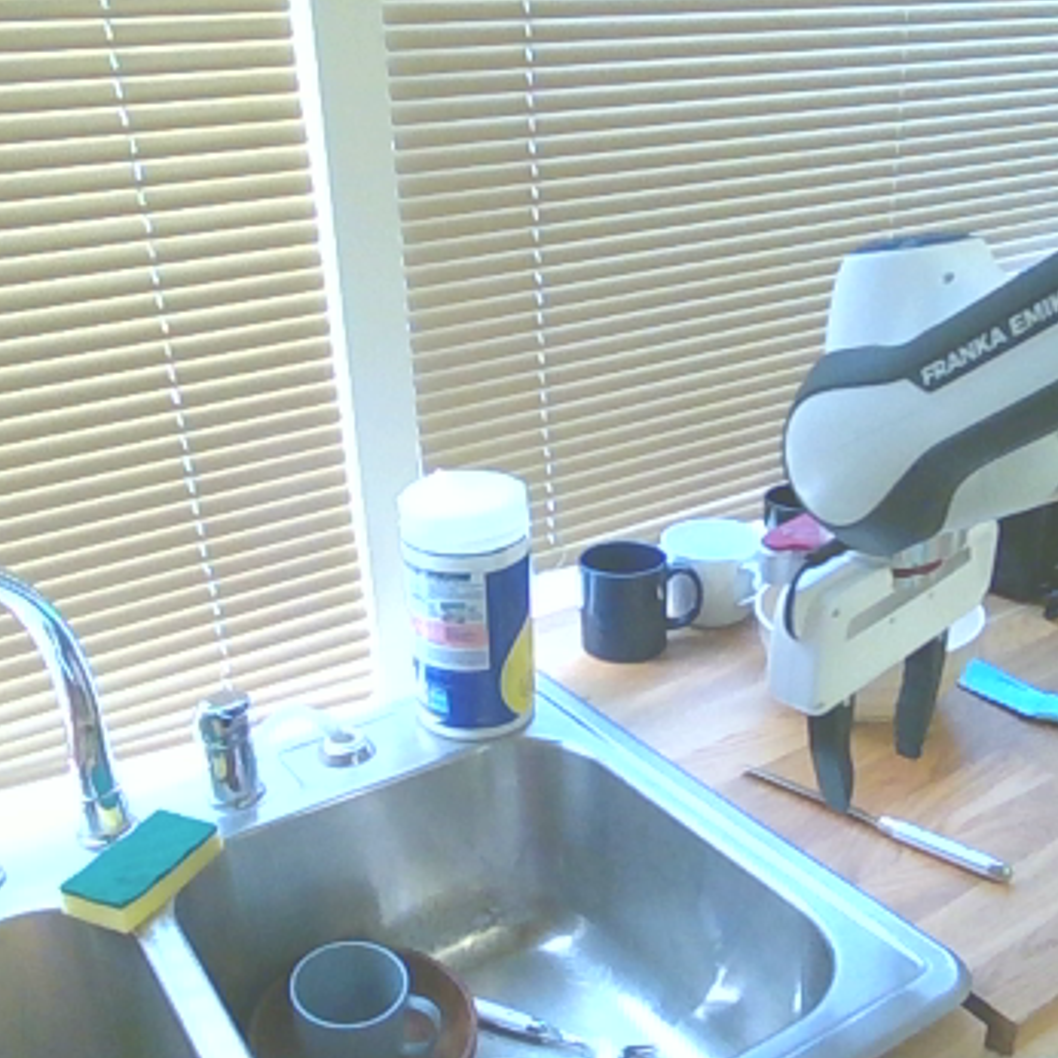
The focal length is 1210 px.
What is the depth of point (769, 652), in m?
0.700
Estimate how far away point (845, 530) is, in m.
0.571
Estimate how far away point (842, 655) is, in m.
0.696
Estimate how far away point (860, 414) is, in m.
0.546
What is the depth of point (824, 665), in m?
0.684
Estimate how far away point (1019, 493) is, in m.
0.574
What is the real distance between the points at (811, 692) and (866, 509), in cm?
16.3
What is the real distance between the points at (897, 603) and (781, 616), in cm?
8.8
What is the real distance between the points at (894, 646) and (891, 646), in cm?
0.4
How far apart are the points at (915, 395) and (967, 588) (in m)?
0.299
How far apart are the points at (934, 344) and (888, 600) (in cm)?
24.3
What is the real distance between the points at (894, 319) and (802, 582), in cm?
15.0
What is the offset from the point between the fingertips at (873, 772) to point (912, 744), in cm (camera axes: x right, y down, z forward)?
3.3, -1.6, 1.8
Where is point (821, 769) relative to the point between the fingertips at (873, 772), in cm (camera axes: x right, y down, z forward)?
-4.4, -0.8, -3.7
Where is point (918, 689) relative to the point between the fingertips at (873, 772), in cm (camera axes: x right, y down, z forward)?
3.0, -5.5, 0.0
